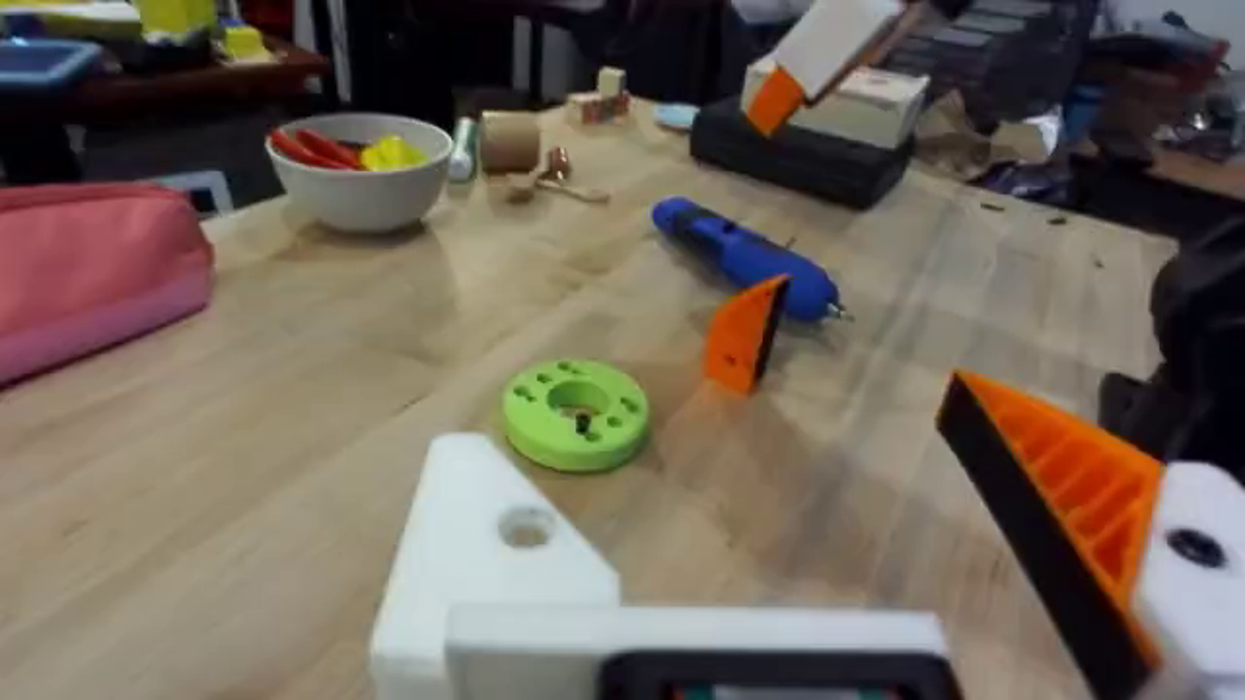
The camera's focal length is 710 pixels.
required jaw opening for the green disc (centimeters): 8.3
